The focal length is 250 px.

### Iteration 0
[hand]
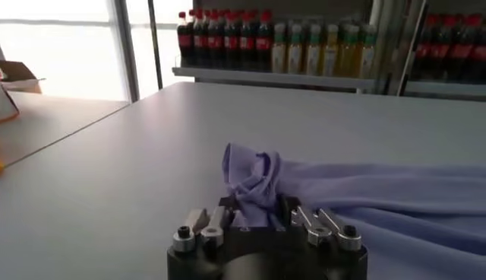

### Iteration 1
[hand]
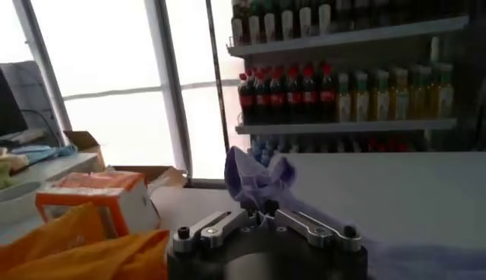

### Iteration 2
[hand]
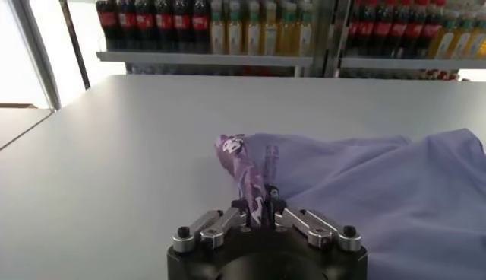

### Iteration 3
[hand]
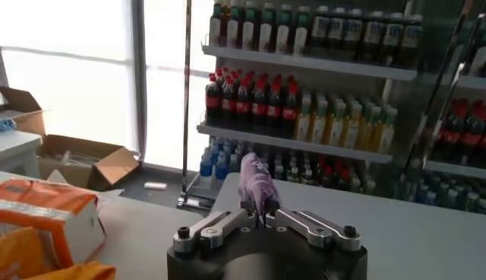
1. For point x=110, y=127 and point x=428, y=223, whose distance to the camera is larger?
point x=110, y=127
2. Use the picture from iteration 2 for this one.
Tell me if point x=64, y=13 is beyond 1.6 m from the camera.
no
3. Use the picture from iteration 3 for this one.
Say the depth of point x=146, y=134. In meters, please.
2.01
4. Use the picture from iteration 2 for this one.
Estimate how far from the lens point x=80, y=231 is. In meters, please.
0.21
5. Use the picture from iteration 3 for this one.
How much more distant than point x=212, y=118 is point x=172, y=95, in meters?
0.66
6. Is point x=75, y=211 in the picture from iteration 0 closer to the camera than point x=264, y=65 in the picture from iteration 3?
yes
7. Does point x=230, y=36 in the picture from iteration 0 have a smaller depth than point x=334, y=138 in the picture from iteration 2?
no
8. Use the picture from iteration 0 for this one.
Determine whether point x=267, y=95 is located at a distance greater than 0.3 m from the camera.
yes
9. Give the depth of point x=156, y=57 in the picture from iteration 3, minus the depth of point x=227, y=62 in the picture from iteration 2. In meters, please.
0.75
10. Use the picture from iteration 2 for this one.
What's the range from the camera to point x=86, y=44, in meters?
1.56
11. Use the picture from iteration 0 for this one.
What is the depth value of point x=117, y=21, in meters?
1.77
